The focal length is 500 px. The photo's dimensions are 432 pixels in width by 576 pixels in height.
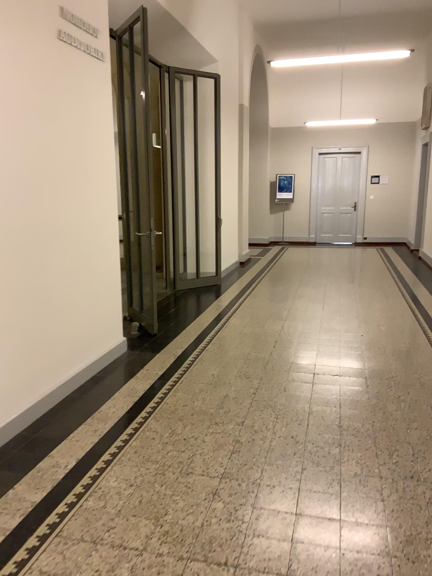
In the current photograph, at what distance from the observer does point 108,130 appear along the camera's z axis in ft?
13.9

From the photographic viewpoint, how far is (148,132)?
4.71 metres

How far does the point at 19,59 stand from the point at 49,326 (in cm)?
169

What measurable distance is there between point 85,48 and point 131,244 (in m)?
1.66

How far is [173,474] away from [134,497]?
27 cm

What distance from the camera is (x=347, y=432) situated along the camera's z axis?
10.1 feet

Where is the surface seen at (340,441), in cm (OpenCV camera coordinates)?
(73, 90, 297)

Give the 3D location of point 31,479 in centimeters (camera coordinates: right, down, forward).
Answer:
(-95, 98, 258)

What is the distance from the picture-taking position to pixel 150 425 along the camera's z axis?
3179 millimetres

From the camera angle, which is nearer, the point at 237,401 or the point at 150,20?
the point at 237,401

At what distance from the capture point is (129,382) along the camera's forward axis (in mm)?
3844

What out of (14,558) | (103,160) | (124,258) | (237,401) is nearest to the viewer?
(14,558)

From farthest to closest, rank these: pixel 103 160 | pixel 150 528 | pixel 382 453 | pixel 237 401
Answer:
pixel 103 160 > pixel 237 401 > pixel 382 453 > pixel 150 528

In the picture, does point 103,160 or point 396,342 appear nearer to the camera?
point 103,160

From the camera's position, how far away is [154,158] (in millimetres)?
4893

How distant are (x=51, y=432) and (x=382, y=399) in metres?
2.22

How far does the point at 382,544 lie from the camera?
2.12 m

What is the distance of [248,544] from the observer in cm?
212

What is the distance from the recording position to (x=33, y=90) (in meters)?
3.12

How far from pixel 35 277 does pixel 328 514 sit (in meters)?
2.21

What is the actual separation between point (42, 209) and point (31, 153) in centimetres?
36

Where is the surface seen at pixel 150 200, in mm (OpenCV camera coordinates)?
(-638, -853, 4854)

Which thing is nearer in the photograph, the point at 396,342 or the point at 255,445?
the point at 255,445
